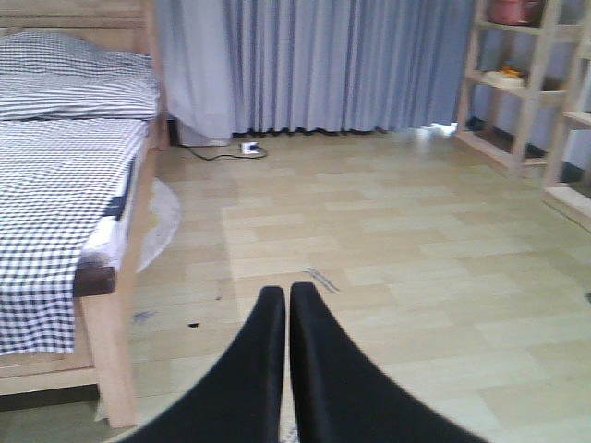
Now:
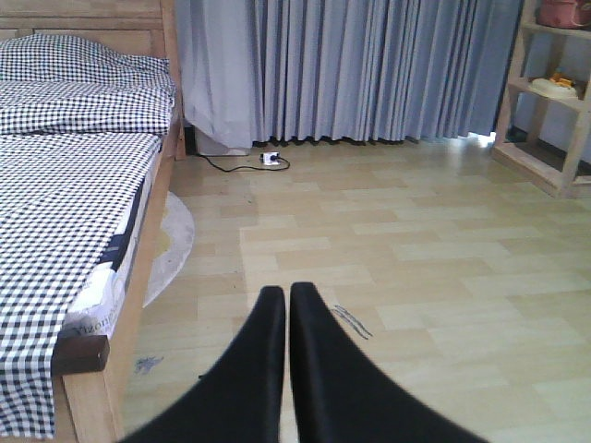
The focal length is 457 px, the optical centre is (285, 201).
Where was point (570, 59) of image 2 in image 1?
[519, 53]
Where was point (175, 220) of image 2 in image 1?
[162, 201]
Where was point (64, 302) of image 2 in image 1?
[78, 242]
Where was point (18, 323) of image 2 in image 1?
[42, 257]
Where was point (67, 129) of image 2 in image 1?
[62, 116]
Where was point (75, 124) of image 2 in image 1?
[68, 111]
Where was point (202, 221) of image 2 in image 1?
[186, 202]
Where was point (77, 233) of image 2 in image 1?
[82, 194]
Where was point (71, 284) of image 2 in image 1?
[82, 230]
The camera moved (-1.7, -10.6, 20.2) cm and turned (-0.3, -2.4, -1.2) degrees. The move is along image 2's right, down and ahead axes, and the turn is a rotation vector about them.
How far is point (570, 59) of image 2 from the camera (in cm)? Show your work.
In image 1: (519, 53)
Lens distortion: small
Without the rotation = (519, 53) rotated by (0.3, 2.4, 1.2) degrees = (547, 52)
Parallax in x = 547 − 570 = -23 px
Pixels from centre = 547 − 285 = 262 px
Depth = (focal length × move right − pixels from centre × move ahead) ÷ parallax = (457 × (-1.7) − 262 × 20.2) ÷ (-23) = (-776.9 − 5292.4) ÷ (-23) = -6069.3 ÷ (-23) = 263.9 cm
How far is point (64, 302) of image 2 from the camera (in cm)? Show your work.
In image 1: (78, 242)
Lens distortion: small
Without the rotation = (78, 242) rotated by (0.3, 2.4, 1.2) degrees = (100, 235)
Parallax in y = 235 − 302 = -67 px
Pixels from centre = 235 − 201 = 34 px
Depth = (focal length × move down − pixels from centre × move ahead) ÷ parallax = (457 × (-10.6) − 34 × 20.2) ÷ (-67) = (-4844.2 − 686.8) ÷ (-67) = -5531 ÷ (-67) = 82.6 cm
